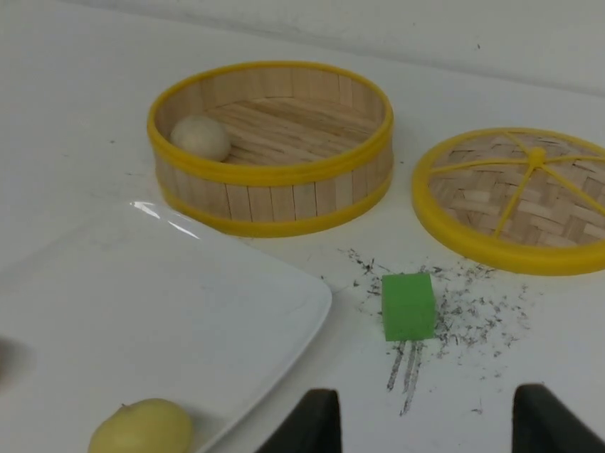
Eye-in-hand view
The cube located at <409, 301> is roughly 4 cm across.
